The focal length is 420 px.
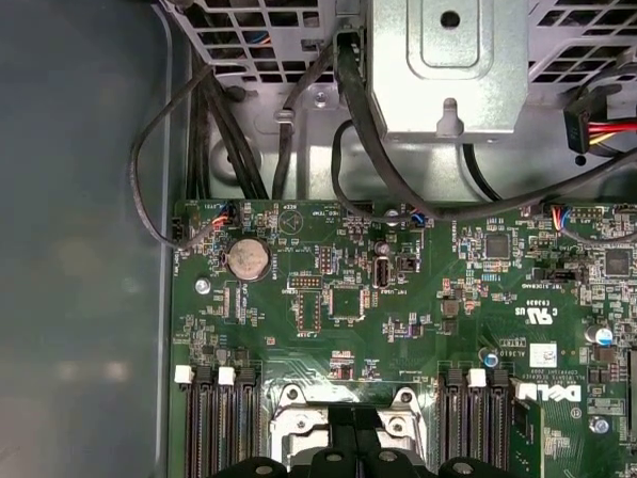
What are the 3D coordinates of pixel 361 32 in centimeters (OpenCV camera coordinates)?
(1.5, -7.4, 15.1)

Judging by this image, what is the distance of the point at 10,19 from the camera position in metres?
0.113

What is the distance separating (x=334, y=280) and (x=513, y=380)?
96 mm

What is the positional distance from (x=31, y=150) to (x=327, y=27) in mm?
115

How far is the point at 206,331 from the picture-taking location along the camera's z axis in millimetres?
212

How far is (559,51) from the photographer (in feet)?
0.603

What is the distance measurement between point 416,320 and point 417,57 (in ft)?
0.408

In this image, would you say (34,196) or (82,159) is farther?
(82,159)

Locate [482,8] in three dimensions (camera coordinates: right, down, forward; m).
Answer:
(0.051, -0.072, 0.131)

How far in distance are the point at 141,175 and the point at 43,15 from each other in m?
0.073

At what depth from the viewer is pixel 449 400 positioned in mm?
200

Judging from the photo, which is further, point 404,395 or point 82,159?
point 404,395

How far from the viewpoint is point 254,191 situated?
0.226 metres

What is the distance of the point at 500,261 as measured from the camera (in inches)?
8.13

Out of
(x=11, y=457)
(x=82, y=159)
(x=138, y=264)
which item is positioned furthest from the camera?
(x=138, y=264)

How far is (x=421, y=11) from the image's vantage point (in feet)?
0.432

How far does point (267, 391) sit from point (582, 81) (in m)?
0.223

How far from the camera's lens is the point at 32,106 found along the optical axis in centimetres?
12.1

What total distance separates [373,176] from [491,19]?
104 mm

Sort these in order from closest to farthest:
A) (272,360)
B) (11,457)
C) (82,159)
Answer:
(11,457) < (82,159) < (272,360)

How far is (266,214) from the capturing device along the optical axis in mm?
214

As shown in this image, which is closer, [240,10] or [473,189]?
[240,10]

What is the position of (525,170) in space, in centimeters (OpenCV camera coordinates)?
(10.9, -3.6, 22.2)
